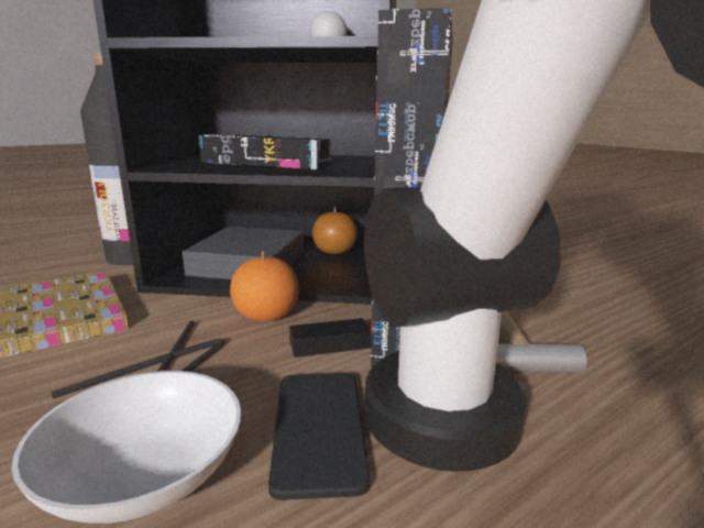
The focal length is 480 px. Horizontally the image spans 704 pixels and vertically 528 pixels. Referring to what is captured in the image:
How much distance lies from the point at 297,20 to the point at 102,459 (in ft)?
2.152

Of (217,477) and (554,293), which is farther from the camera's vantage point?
(554,293)

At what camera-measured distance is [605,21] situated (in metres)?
0.200

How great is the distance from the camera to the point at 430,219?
295 millimetres

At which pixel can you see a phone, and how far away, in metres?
(318,439), 0.358 metres

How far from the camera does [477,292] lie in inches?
12.13

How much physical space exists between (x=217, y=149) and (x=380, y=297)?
42.7 centimetres

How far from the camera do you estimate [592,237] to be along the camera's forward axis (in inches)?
36.52

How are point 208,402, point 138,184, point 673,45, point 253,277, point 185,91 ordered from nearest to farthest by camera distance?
point 673,45, point 208,402, point 253,277, point 138,184, point 185,91

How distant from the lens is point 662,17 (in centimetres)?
16.1

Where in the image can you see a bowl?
(127, 447)

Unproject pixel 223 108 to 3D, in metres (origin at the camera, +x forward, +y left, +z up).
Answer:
(0.790, 0.213, 0.259)

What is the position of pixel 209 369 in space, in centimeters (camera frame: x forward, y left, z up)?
(46.6, 14.0, -10.3)

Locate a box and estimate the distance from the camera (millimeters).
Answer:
[329,337], 488 millimeters

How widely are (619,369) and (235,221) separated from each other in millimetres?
635

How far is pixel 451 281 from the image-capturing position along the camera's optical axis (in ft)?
0.970

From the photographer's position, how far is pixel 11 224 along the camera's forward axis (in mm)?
987

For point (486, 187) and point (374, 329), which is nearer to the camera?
point (486, 187)

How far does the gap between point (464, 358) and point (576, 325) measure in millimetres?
294

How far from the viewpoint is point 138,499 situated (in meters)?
0.263
